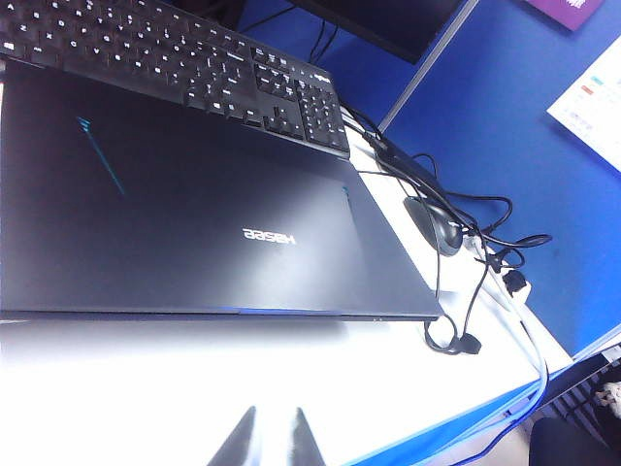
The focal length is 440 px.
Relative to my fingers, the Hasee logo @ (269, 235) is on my left.
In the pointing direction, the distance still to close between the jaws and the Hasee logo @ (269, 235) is 24 cm.
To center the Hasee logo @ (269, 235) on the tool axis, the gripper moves 3 cm to the left and 9 cm down.
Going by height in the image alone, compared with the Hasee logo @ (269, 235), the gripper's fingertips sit lower.
